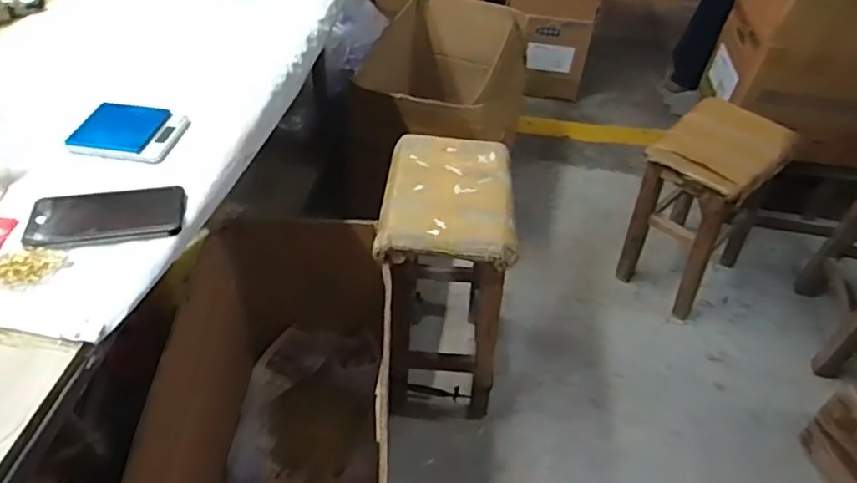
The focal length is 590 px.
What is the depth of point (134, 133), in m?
0.779
